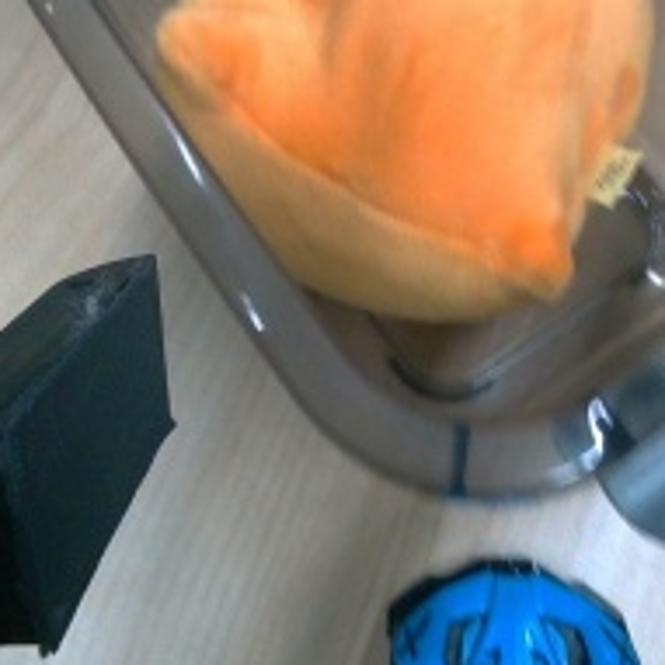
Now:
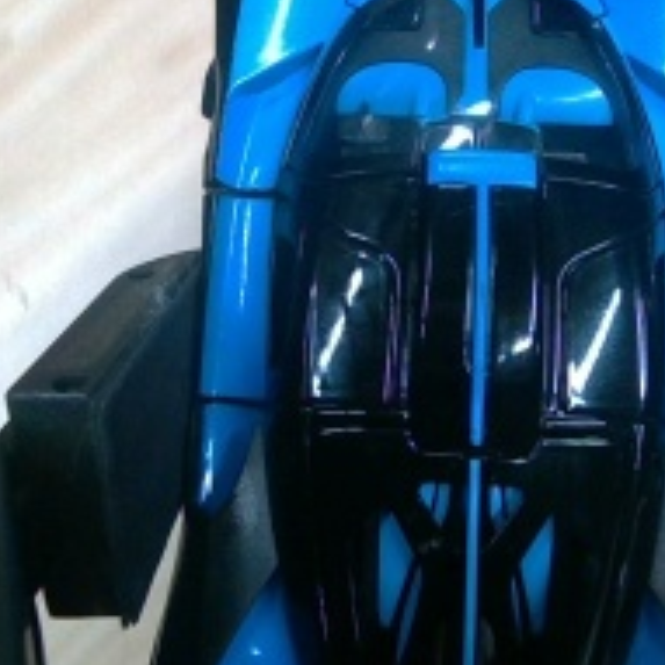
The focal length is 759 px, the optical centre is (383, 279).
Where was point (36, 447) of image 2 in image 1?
on the gripper
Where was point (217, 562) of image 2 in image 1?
moved
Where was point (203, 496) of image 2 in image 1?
moved
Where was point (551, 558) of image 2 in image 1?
out of view
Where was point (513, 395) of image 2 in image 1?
out of view
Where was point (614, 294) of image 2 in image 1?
out of view
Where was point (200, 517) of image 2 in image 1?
moved
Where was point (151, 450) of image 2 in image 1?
on the gripper
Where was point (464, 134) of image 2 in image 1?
out of view
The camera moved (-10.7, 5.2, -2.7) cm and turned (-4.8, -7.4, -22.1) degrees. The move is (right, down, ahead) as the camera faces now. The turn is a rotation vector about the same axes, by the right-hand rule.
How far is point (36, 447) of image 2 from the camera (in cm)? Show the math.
Same point in image 1: it moves with the camera, so can't triangulate
Depth ≈ 6.6 cm
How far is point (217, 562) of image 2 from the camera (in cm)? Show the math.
Same point in image 1: it moved, so can't triangulate
Depth ≈ 7.8 cm
